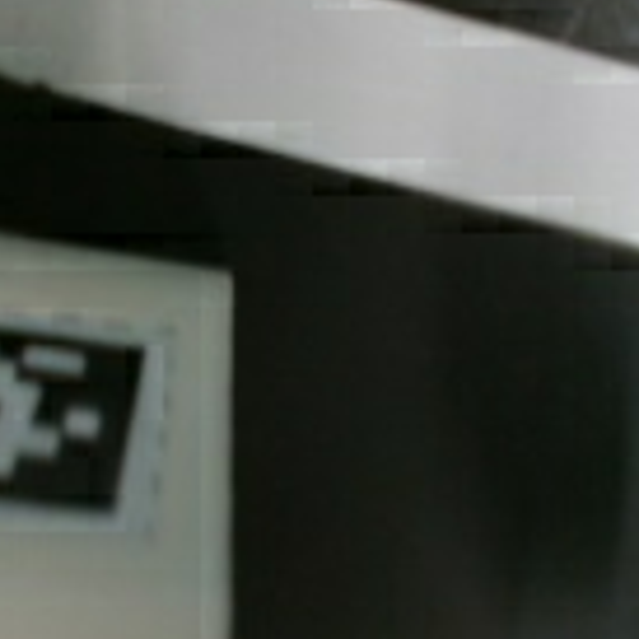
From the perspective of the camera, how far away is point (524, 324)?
0.295 ft

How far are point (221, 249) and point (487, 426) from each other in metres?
0.035

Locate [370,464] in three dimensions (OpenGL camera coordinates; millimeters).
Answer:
(6, -10, -91)

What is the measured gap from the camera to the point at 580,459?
9.4cm

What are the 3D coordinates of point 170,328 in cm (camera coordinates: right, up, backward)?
(-1.5, -0.1, -7.2)

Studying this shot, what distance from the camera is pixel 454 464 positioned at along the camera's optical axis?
92 mm

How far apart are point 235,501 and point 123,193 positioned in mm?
25

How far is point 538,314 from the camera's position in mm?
90

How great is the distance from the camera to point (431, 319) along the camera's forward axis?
8.8cm

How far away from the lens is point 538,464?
0.093 metres

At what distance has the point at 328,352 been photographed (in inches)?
3.45

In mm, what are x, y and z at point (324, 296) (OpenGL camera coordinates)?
(1, 2, -87)

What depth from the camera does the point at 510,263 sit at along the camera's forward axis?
8.8 cm

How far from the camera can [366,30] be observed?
82mm
